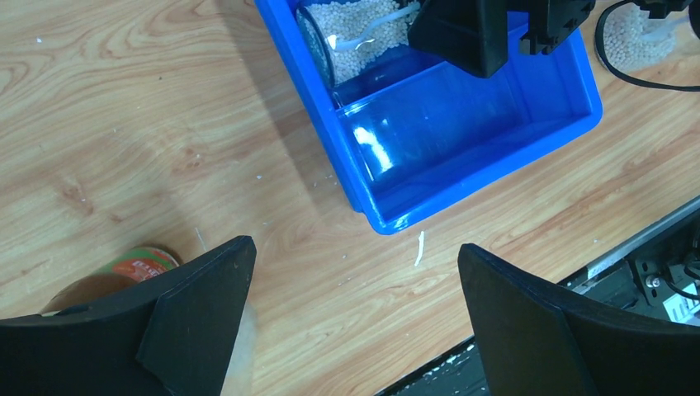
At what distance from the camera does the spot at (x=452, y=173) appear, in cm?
About 28.2 centimetres.
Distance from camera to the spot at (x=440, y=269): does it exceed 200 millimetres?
Yes.
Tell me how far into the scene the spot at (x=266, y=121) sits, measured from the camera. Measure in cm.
That's 29.8 centimetres.
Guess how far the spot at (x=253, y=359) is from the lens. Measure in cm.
Roughly 31.7 centimetres.
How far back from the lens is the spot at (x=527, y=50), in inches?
It's 7.6 inches away.
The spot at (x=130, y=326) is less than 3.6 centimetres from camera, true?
No.
